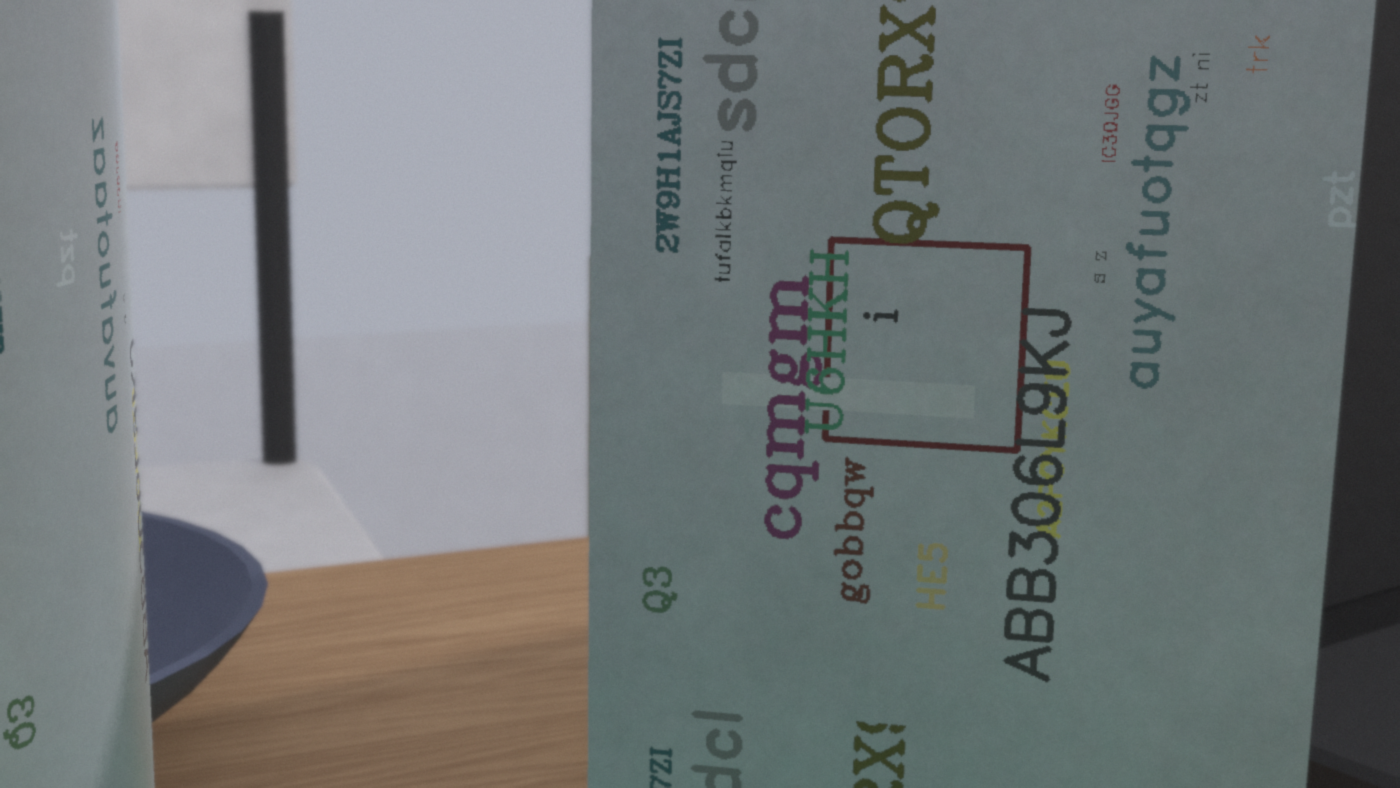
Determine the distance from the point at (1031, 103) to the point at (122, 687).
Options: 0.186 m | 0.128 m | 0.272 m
0.128 m
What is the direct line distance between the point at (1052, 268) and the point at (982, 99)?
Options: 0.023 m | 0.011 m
0.023 m
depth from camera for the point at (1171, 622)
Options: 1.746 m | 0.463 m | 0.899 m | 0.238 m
0.238 m
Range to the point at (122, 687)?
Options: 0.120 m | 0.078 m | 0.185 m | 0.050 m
0.185 m
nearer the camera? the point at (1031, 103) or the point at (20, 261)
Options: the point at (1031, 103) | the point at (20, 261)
the point at (20, 261)
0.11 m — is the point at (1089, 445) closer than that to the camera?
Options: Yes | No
No
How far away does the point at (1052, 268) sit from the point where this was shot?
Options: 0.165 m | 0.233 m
0.233 m
